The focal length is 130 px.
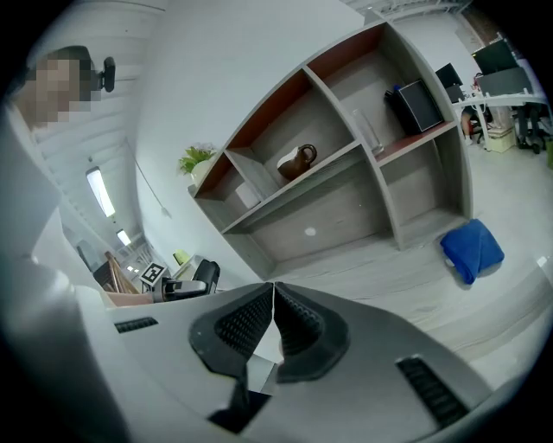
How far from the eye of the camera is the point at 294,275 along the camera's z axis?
55.5 centimetres

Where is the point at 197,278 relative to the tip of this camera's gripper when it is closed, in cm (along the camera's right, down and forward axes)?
(-20.2, 9.8, 18.8)

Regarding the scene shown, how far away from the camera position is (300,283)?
0.487 meters

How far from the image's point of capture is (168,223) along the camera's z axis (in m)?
1.329

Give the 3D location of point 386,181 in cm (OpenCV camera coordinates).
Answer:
(35.4, -12.6, 34.1)

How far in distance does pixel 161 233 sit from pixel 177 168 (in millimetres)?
1946

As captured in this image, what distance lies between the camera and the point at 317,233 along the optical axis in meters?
0.543

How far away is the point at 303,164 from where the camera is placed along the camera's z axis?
35.1cm

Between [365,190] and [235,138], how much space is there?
444 mm

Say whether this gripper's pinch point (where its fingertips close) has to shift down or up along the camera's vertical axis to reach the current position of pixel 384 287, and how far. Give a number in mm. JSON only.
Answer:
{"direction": "down", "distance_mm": 123}

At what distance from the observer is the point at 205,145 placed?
1.590ft

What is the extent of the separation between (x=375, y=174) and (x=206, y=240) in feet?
3.995

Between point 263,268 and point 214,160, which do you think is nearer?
point 214,160

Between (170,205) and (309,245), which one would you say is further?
(170,205)

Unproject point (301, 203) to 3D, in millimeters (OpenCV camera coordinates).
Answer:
(97, -65, 505)

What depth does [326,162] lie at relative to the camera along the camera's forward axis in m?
0.281

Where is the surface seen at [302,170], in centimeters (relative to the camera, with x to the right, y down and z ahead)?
(7.3, -14.2, 35.9)

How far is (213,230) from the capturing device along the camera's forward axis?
0.927m

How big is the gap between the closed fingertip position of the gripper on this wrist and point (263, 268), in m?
0.608

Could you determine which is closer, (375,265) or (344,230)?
(375,265)

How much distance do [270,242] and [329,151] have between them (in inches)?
19.56

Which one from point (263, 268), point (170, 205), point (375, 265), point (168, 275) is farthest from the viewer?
point (170, 205)

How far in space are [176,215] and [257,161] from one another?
1138 millimetres

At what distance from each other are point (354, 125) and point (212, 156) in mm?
561

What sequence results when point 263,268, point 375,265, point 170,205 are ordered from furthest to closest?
point 170,205 → point 263,268 → point 375,265

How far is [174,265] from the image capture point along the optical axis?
2.458 metres

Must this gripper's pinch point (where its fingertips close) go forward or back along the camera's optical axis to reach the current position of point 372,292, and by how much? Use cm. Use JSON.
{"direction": "forward", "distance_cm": 17.0}
